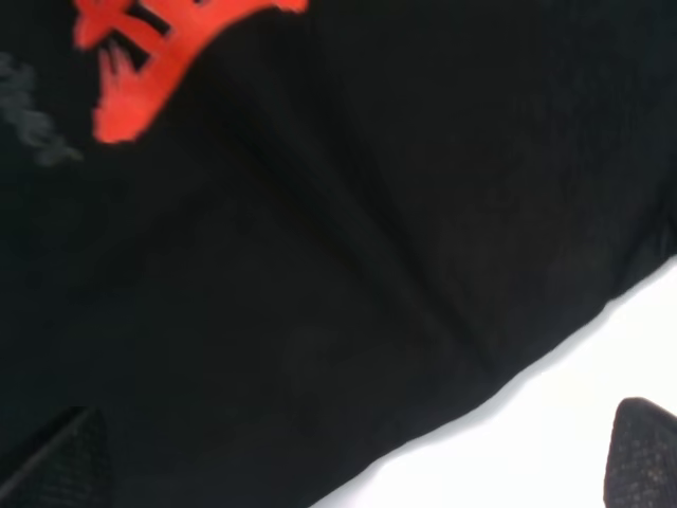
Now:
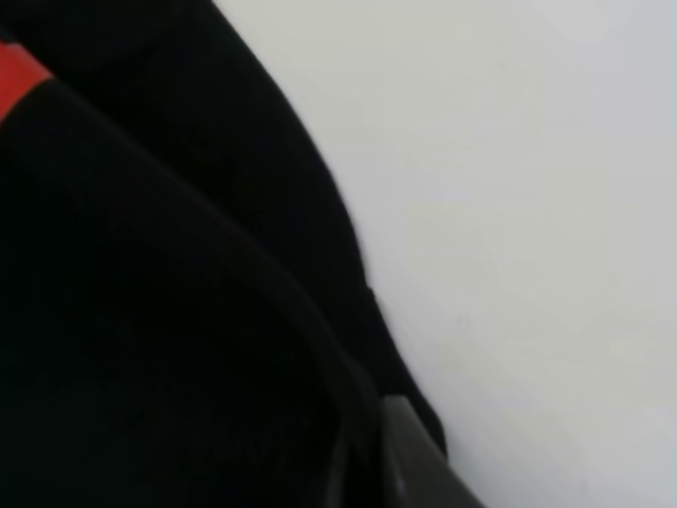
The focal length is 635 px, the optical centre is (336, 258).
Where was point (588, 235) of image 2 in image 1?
out of view
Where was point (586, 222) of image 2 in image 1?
out of view
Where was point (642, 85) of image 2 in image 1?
out of view
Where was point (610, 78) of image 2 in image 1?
out of view
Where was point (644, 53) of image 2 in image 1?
out of view
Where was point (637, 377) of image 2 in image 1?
out of view
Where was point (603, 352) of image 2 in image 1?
out of view
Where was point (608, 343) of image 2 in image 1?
out of view
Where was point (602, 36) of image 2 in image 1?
out of view
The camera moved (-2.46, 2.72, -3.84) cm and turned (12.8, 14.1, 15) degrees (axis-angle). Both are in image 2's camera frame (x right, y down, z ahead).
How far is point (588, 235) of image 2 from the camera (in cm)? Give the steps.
Match in image 1: out of view, so can't triangulate
Estimated depth ≈ 21.3 cm
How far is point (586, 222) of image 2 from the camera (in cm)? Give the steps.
Match in image 1: out of view, so can't triangulate
Estimated depth ≈ 21.3 cm
